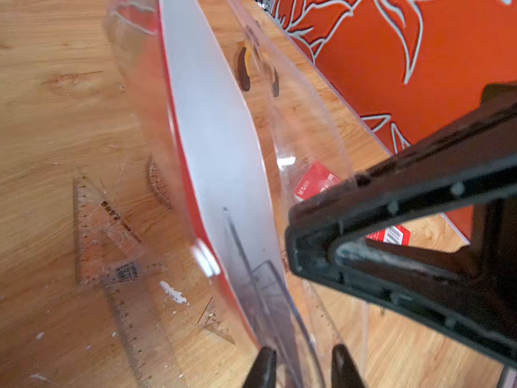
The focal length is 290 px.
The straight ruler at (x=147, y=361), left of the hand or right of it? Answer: Confirmed: left.
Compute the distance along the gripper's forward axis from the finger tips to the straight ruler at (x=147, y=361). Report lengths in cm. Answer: Around 8.7 centimetres to go.
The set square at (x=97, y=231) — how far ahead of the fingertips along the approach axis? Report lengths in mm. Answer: Looks like 158 millimetres.
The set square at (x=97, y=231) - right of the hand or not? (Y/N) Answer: N
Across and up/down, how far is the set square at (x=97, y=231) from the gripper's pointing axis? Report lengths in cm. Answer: It's 18.5 centimetres to the left and 5.8 centimetres down.
